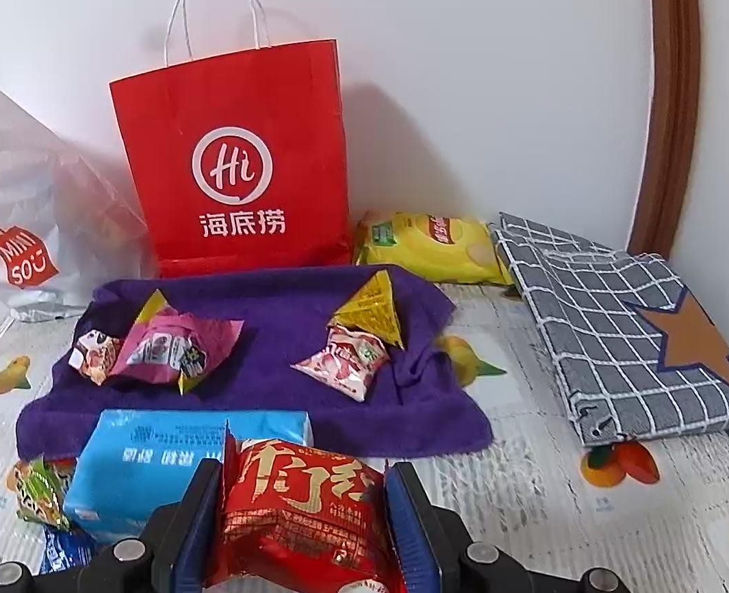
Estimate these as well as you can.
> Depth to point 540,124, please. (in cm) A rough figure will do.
50
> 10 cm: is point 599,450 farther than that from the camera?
yes
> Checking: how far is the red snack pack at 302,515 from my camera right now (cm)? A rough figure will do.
9
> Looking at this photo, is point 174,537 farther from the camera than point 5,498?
no
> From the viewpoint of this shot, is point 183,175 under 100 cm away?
yes
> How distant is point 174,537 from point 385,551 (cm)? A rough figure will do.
5
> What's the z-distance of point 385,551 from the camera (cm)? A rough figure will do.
9
